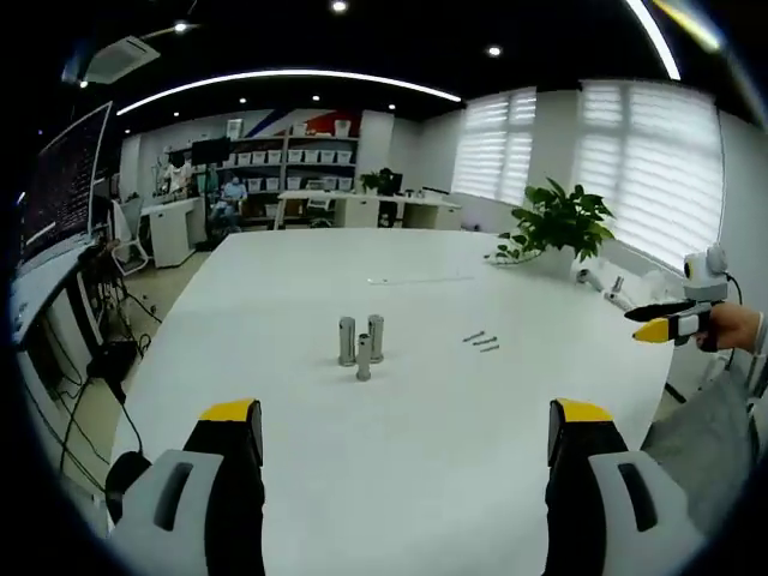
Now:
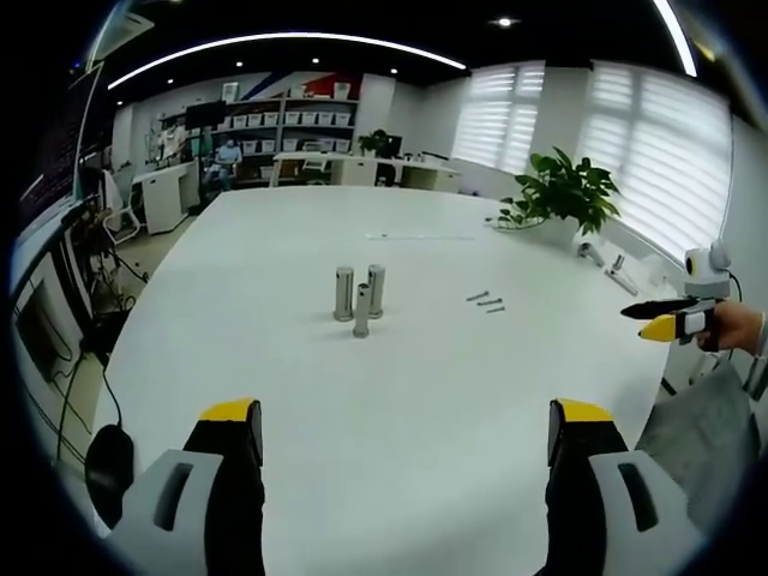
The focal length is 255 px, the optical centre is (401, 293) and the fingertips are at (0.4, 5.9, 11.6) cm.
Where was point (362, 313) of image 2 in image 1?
[364, 359]
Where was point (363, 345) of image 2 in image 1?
[365, 387]
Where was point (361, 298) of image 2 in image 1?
[362, 346]
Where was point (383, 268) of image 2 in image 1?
[382, 318]
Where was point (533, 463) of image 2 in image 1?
[532, 485]
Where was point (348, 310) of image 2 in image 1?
[351, 356]
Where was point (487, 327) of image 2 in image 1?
[483, 365]
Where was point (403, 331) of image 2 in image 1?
[404, 374]
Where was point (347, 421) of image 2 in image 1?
[350, 458]
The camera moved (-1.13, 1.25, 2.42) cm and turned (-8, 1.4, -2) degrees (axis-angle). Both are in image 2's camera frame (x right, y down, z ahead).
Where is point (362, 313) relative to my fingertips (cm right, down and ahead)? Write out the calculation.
Same point in image 1: (364, 359)
Lens distortion: small
With the camera's turn undone = (364, 359) rotated by (8, -1.4, 2) degrees = (357, 321)
Parallax in y = 321 - 313 = 8 px, too small to triangulate
Depth ≈ 26.7 cm
Right of the camera = (x - centre x) * depth / focal length = (362 - 401) * 26.7 / 255 = -4.1 cm
Down from the camera = (y - centre y) * depth / focal length = (313 - 293) * 26.7 / 255 = 2.1 cm
Offset = (right, down, depth) - fingertips = (-4.1, 2.1, 26.7) - (0.4, 5.9, 11.6) = (-4.5, -3.8, 15.1) cm
Would closing now pinch that exact spot? no
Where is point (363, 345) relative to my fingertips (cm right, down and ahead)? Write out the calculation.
Same point in image 1: (365, 387)
Lens distortion: small
With the camera's turn undone = (365, 387) rotated by (8, -1.4, 2) degrees = (358, 347)
Parallax in x = 358 - 363 = -5 px, too small to triangulate
Depth ≈ 27.0 cm
Right of the camera ≈ -4.2 cm
Down from the camera ≈ 5.5 cm
Offset = (right, down, depth) - fingertips = (-4.2, 5.5, 27.0) - (0.4, 5.9, 11.6) = (-4.6, -0.4, 15.4) cm
Would closing now pinch that exact spot? no
